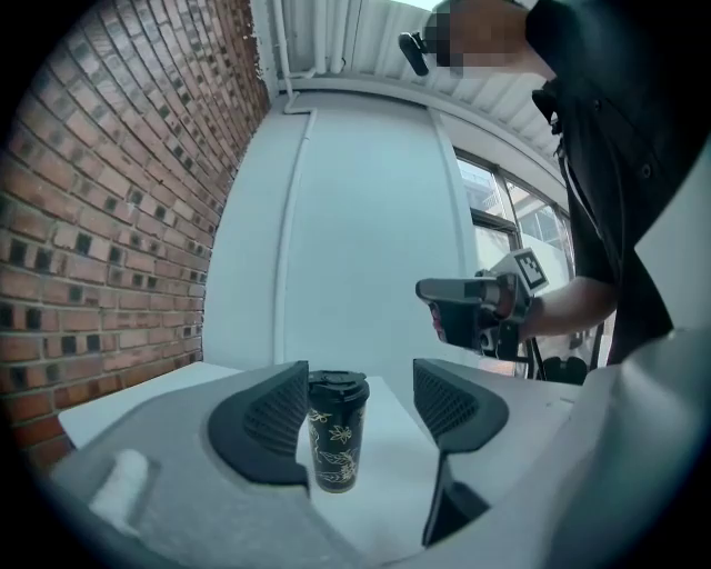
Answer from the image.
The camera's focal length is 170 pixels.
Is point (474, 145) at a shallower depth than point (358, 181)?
No.
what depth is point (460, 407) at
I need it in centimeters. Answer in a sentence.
Point (460, 407) lies at roughly 5.0 centimetres from the camera.
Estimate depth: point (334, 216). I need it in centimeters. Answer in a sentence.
Measured from the camera, point (334, 216) is 75.2 centimetres away.
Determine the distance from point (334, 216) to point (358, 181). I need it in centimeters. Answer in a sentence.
A straight line from point (334, 216) to point (358, 181) would be 24.3 centimetres long.
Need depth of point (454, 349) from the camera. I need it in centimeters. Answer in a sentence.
The range from the camera to point (454, 349) is 72.4 centimetres.
